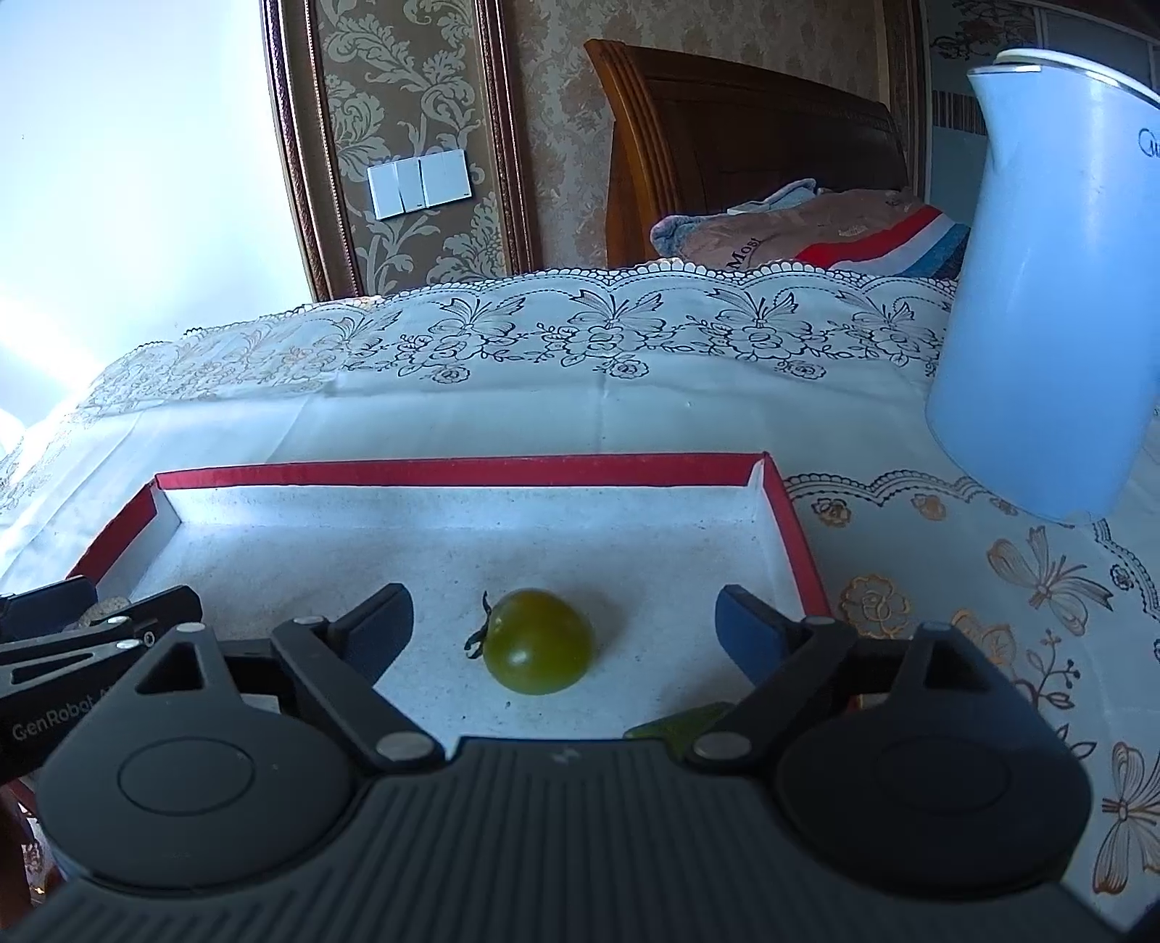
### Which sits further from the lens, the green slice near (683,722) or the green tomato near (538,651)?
The green tomato.

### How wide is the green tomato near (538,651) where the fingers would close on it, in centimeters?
3.5cm.

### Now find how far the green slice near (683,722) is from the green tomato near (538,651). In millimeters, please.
48mm.

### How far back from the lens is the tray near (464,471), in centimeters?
22.1cm.

